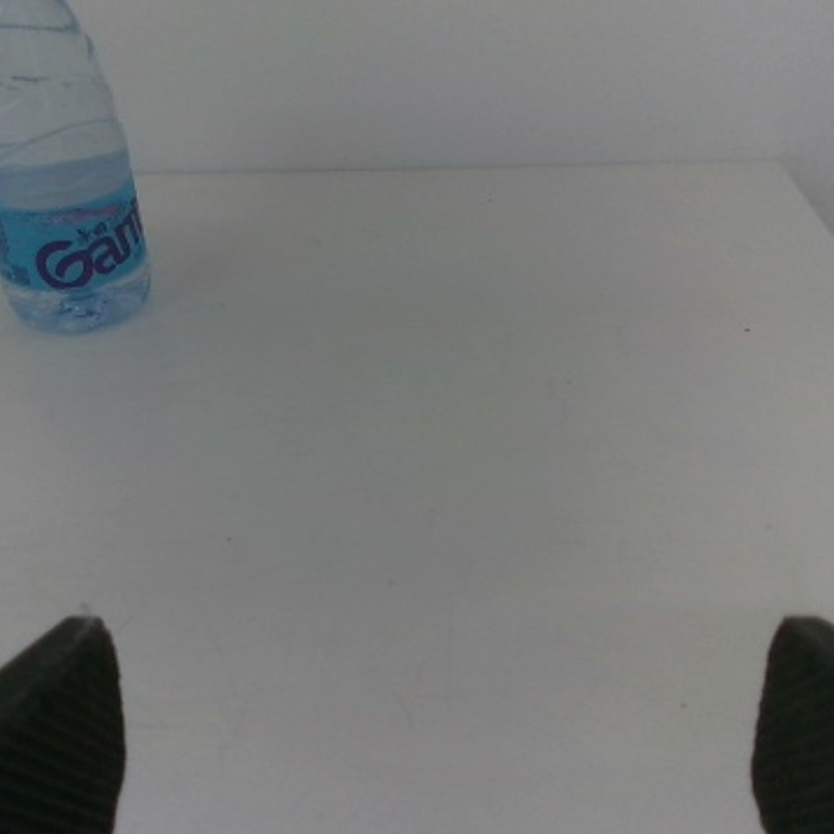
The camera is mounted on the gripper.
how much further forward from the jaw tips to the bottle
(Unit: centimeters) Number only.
33.8
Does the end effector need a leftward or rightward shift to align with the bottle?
left
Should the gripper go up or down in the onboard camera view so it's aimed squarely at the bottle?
up
